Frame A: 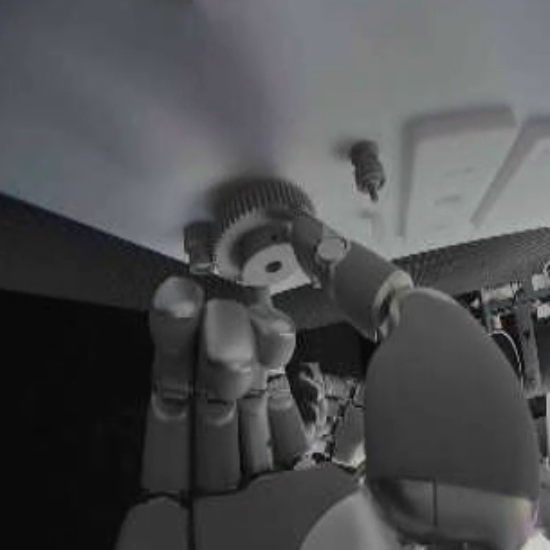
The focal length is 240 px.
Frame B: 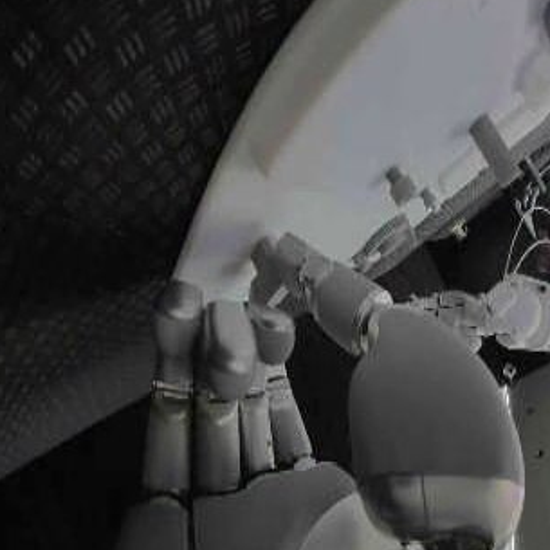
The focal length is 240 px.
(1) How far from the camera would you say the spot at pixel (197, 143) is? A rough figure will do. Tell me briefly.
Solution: The depth of the spot at pixel (197, 143) is 77 mm.
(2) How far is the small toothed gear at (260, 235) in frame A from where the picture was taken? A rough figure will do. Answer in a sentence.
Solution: The small toothed gear at (260, 235) in frame A lies at roughly 125 mm from the camera.
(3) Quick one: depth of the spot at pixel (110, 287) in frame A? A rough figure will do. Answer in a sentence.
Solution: Looking through the camera, the spot at pixel (110, 287) in frame A is about 205 mm away.
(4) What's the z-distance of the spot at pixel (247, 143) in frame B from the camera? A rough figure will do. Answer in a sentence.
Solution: The spot at pixel (247, 143) in frame B appears at a camera distance of 77 mm.
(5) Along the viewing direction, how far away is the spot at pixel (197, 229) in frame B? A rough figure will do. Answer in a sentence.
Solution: The spot at pixel (197, 229) in frame B is at a depth of 101 mm.
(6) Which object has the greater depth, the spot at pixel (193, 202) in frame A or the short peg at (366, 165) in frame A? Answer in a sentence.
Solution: Between the spot at pixel (193, 202) in frame A and the short peg at (366, 165) in frame A, the object deeper in the scene is the spot at pixel (193, 202) in frame A.
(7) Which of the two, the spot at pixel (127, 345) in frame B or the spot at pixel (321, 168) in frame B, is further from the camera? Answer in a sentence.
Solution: Of the spot at pixel (127, 345) in frame B and the spot at pixel (321, 168) in frame B, the more distant from the viewpoint is the spot at pixel (127, 345) in frame B.
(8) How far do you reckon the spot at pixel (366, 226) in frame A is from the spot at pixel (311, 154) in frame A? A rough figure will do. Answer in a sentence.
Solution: A straight line from the spot at pixel (366, 226) in frame A to the spot at pixel (311, 154) in frame A would be 86 mm long.
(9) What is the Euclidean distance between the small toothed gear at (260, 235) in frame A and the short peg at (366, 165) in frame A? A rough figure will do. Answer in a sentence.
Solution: As the crow flies, the small toothed gear at (260, 235) in frame A to the short peg at (366, 165) in frame A is 58 mm.
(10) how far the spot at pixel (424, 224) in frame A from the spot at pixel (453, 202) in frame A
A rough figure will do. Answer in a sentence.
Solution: The vector from the spot at pixel (424, 224) in frame A to the spot at pixel (453, 202) in frame A has a length of 33 mm.
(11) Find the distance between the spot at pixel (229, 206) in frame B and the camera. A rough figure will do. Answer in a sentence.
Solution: Seen from the camera, the spot at pixel (229, 206) in frame B lies at a depth of 99 mm.
